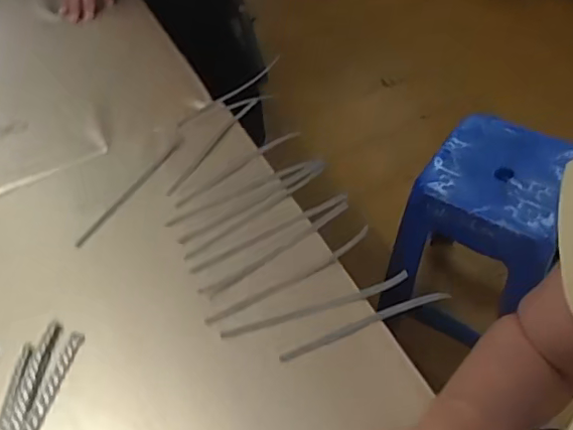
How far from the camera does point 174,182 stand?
26.65 inches

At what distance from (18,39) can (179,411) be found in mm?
792

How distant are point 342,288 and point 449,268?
978 millimetres

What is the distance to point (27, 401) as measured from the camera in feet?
1.674

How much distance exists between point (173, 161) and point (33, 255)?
7.64 inches

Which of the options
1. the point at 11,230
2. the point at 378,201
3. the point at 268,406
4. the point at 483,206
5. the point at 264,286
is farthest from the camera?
the point at 378,201

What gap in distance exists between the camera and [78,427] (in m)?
0.492

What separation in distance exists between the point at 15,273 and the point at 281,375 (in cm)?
29.7

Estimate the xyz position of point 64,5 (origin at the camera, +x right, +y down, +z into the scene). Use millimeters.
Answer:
(-373, -353, 967)

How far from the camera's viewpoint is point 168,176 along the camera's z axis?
0.684m

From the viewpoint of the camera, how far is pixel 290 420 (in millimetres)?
487

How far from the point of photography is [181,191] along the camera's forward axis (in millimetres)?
661

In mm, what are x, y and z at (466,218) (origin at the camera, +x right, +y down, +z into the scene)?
(310, 5, 958)

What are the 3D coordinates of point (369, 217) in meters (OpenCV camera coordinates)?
(0.246, 0.006, 1.670)

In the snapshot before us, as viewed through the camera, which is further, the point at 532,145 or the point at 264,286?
the point at 532,145

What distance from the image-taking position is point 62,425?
496mm

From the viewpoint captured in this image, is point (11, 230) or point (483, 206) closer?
point (11, 230)

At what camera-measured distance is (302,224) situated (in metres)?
0.614

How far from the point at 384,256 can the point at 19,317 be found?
1.229 metres

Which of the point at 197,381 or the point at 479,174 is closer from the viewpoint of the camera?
the point at 197,381

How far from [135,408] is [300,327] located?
0.163 metres

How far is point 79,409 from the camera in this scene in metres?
0.504

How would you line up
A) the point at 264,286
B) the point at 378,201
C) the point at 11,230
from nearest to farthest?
the point at 264,286
the point at 11,230
the point at 378,201
